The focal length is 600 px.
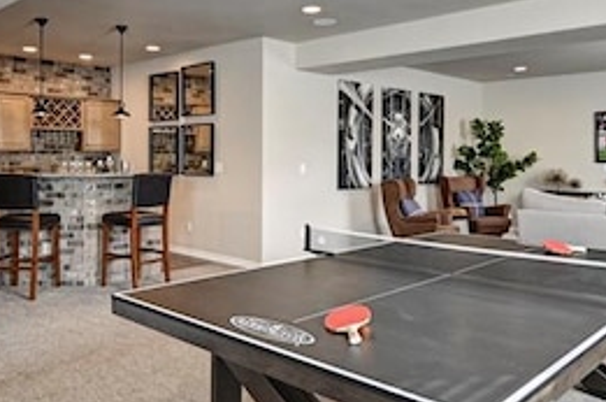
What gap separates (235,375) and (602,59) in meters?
7.32

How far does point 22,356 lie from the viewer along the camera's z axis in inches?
137

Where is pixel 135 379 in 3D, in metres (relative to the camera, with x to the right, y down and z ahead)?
(-0.91, 0.95, 3.16)

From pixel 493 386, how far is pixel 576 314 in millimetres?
681

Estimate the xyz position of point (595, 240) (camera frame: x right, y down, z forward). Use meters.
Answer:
(2.22, 0.30, 4.78)

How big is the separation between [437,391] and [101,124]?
769 cm

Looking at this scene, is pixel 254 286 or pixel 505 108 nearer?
pixel 254 286

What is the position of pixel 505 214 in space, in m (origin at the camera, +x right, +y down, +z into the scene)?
(2.67, 0.18, 8.28)

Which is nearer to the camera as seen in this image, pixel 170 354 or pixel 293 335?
pixel 293 335

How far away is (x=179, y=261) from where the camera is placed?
6.81 m

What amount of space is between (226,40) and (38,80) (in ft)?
9.74

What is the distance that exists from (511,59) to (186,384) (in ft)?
20.5

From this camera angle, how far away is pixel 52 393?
296 centimetres

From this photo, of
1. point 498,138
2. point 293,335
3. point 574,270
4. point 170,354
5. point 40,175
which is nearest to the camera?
point 293,335

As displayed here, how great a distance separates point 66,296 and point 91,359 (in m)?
1.78

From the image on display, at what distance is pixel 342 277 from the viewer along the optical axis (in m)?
2.29

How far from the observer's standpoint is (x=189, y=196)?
7.36 m

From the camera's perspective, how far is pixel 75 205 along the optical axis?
5.57 m

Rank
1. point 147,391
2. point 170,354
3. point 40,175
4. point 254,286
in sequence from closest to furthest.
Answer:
point 254,286, point 147,391, point 170,354, point 40,175

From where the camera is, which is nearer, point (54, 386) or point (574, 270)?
point (574, 270)

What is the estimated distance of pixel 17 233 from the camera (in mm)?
5419

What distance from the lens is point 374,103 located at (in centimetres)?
795
